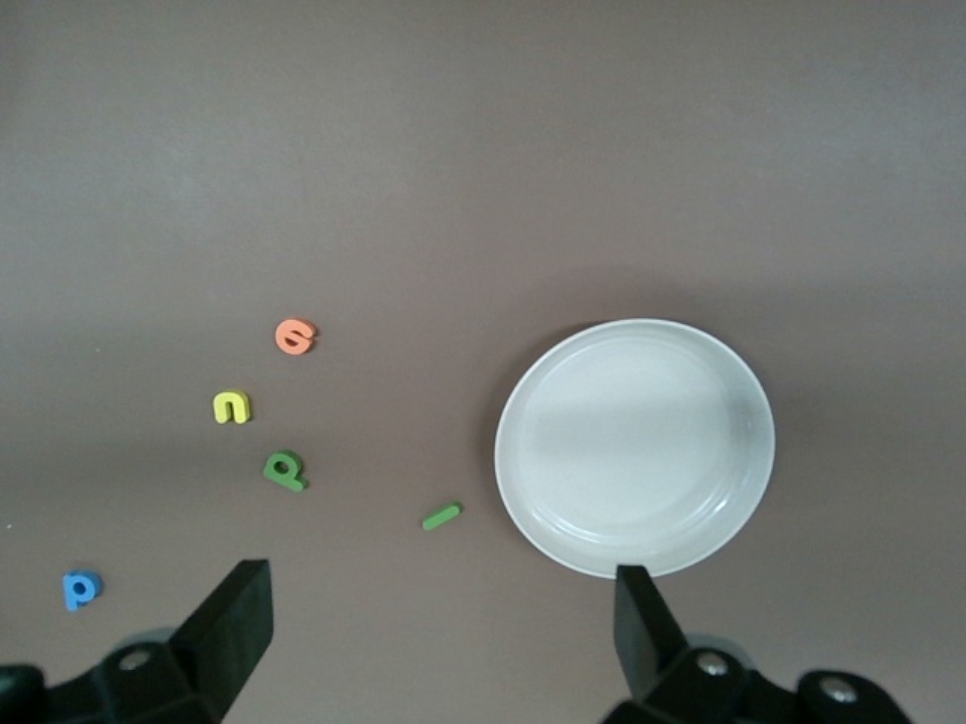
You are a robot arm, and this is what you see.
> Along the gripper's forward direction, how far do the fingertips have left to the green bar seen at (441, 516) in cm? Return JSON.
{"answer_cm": 27.7}
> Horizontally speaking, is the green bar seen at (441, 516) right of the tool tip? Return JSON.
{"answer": false}
